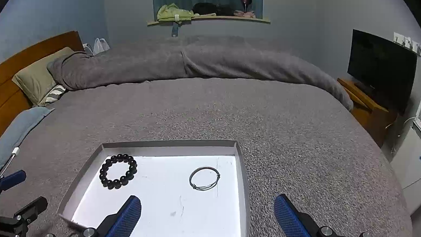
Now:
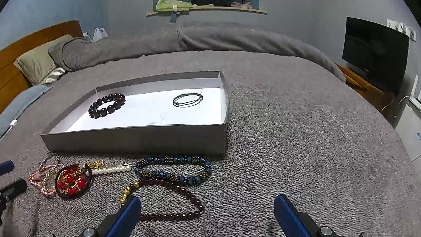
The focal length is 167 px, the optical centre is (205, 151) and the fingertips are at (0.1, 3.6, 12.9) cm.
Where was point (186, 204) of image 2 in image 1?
out of view
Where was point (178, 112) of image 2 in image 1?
[197, 197]
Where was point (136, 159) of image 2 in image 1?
out of view
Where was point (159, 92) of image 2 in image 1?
[172, 157]
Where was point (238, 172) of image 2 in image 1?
out of view
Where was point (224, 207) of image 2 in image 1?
out of view
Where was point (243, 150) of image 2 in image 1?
out of view
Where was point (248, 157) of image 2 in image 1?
out of view
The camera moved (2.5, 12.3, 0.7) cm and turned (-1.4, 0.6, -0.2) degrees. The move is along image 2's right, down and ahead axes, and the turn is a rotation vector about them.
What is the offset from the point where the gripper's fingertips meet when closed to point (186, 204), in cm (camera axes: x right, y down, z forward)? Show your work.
Match in image 1: out of view, so can't triangulate
Depth by eye ≈ 14.3 cm
Right of the camera ≈ -1.7 cm
Down from the camera ≈ 4.7 cm
From the fingertips = (right, down, depth) − fingertips = (-1.7, 4.7, 14.3) − (0.1, 3.6, 12.9) = (-1.8, 1.1, 1.4) cm
Between the fingers? maybe
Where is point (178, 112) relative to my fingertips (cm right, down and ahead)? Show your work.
Match in image 1: (197, 197)
Lens distortion: small
Without the rotation = (197, 197) rotated by (1.4, -0.6, 0.2) degrees = (195, 193)
Parallax in y = 193 − 112 = 81 px
Pixels from centre = 193 − 151 = 42 px
Depth = (focal length × move down − pixels from centre × move ahead) / parallax = (167 × 12.3 − 42 × 0.7) / 81 = (2054.1 − 29.4) / 81 = 2024.7 / 81 = 25.0 cm
Right of the camera ≈ -4.1 cm
Down from the camera ≈ -6.0 cm
From the fingertips = (right, down, depth) − fingertips = (-4.1, -6.0, 25.0) − (0.1, 3.6, 12.9) = (-4.2, -9.6, 12.1) cm
Between the fingers? no
